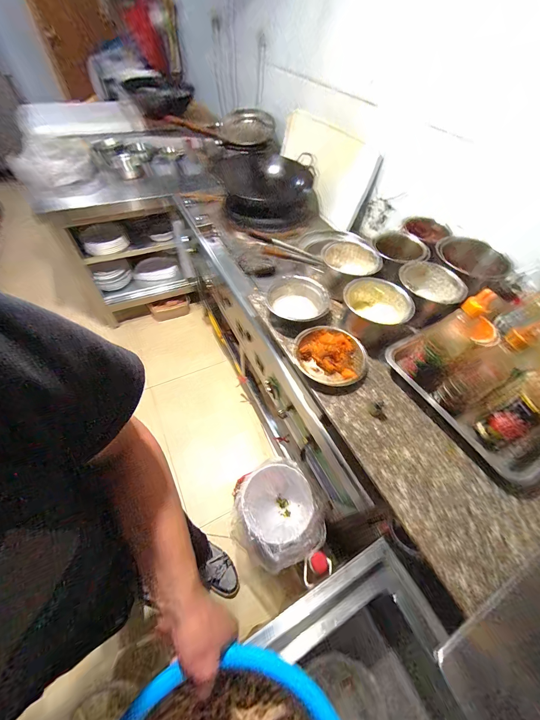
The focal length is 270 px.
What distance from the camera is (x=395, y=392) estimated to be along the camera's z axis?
0.621 meters

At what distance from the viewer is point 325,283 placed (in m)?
0.817

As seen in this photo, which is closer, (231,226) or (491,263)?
(491,263)

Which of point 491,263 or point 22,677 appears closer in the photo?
point 22,677

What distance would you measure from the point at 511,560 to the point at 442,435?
21.4 centimetres

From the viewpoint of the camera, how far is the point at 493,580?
1.362 ft

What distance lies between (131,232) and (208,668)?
1.943 m

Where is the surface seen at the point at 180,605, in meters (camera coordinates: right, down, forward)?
(-0.107, 0.294, 0.320)

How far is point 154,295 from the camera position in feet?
6.760

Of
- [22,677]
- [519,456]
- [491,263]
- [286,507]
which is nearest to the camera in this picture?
[22,677]

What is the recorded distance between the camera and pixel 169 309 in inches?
83.01

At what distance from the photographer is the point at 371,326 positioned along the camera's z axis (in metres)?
0.685

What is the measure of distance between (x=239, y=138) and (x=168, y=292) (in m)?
1.121

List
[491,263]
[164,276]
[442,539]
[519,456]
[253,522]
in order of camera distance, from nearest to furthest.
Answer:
1. [442,539]
2. [519,456]
3. [491,263]
4. [253,522]
5. [164,276]

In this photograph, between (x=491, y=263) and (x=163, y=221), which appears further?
(x=163, y=221)

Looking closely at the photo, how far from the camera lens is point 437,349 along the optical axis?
0.560m

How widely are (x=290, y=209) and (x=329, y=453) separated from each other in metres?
1.132

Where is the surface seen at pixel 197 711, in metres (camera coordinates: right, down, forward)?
(-0.091, 0.445, 0.339)

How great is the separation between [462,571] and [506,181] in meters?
1.550

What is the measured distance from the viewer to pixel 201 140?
1.685 meters

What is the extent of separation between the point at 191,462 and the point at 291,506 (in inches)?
40.69

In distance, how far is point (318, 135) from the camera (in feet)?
4.712

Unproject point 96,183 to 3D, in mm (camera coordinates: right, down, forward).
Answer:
(-1040, -1058, 1601)
